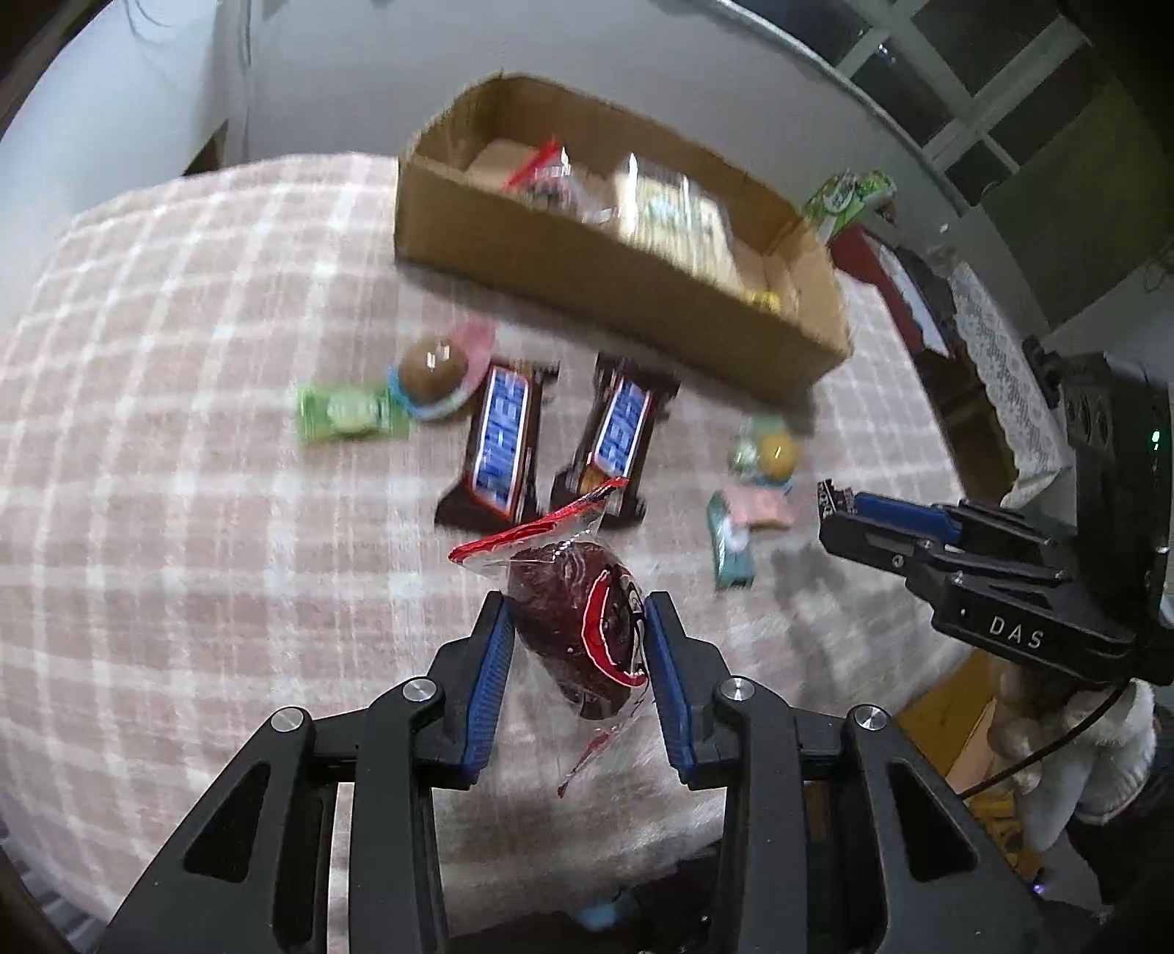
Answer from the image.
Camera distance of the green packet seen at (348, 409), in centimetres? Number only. 16.7
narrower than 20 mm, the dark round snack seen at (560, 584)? nope
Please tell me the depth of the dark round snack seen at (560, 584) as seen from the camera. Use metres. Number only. 0.114
